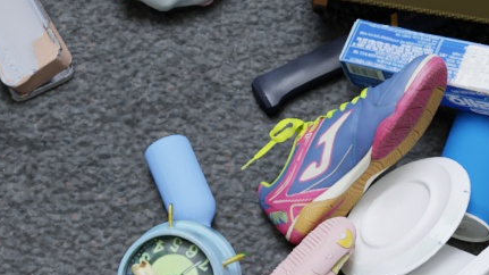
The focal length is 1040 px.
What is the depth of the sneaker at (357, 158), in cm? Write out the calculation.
Edges: (258, 200), (444, 93)
Actual size across the line of sight ≈ 21.1 cm
Size in pixels = √((444 − 258)² + (200 − 93)²) = 215 px
Distance from the camera = focal length × actual size / size in pixels = 1040 × 21.1 / 215 = 102.1 cm
